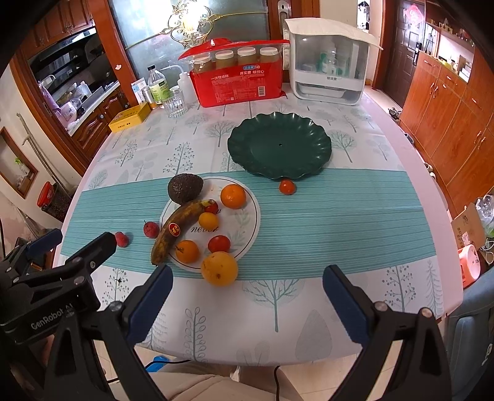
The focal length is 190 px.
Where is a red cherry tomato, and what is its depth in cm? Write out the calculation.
Pixel: (220, 242)
Opposite edges: (207, 244), (230, 243)
Size in the image = √((230 − 207)² + (244 − 243)²) = 23 px
Physical size ≈ 3.7 cm
Depth = focal length × physical size / size in the image = 190 × 3.7 / 23 = 30.6 cm
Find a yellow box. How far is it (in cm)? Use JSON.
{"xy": [131, 117], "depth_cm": 57.2}
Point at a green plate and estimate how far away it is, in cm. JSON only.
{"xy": [277, 145], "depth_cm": 42.1}
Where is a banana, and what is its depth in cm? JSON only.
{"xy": [189, 212], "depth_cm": 32.3}
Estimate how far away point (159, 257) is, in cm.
29.3
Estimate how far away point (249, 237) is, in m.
0.324
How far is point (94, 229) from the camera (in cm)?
37.3
